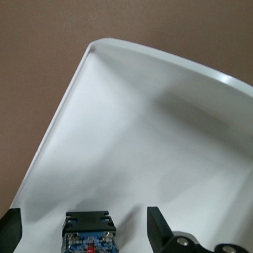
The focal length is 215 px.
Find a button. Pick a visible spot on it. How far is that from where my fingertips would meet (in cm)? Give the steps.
Where the fingertips would meet: at (84, 211), depth ≈ 16.4 cm
Button: at (89, 237), depth ≈ 13.5 cm
Ahead = object depth − fingertip depth = 13.5 − 16.4 = -2.9 cm
Right of the fingertips ≈ 0.5 cm
Down from the fingertips ≈ 0.6 cm
Straight-line distance = √(ahead² + right² + down²) = √((-2.9)² + 0.5² + 0.6²) = 3.0 cm
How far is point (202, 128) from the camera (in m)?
0.17
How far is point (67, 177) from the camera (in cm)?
15.6
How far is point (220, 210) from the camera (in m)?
0.18
